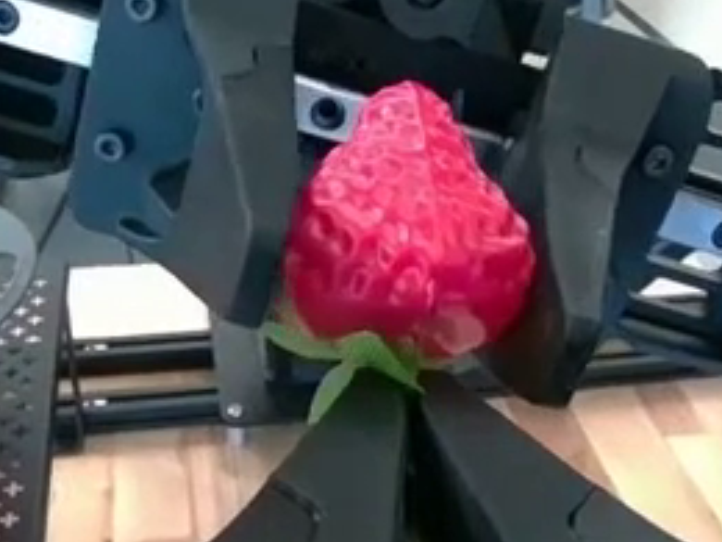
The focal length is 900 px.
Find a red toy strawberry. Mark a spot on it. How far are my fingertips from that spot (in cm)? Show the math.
Where the fingertips would meet: at (409, 430), depth ~ 11.0 cm
Red toy strawberry: at (409, 259), depth ~ 10.3 cm
Forward = object depth - fingertip depth = 10.3 - 11.0 = -0.7 cm
Right of the fingertips ~ -0.1 cm
Down from the fingertips ~ -2.1 cm
Total distance = sqrt(forward**2 + right**2 + down**2) = sqrt((-0.7)**2 + (-0.1)**2 + (-2.1)**2) = 2.2 cm
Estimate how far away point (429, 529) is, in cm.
9.0
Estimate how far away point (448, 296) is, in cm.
10.4
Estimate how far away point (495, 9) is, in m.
0.174
